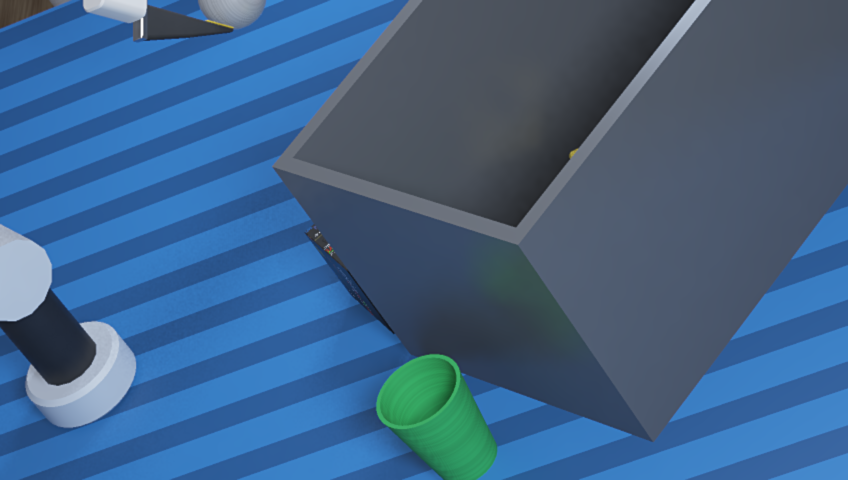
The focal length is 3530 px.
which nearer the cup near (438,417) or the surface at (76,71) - the cup near (438,417)
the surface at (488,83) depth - 2.67 m
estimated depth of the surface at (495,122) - 2.69 m
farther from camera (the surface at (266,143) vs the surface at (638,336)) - the surface at (266,143)
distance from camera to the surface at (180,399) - 2.79 m
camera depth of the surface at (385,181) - 2.62 m
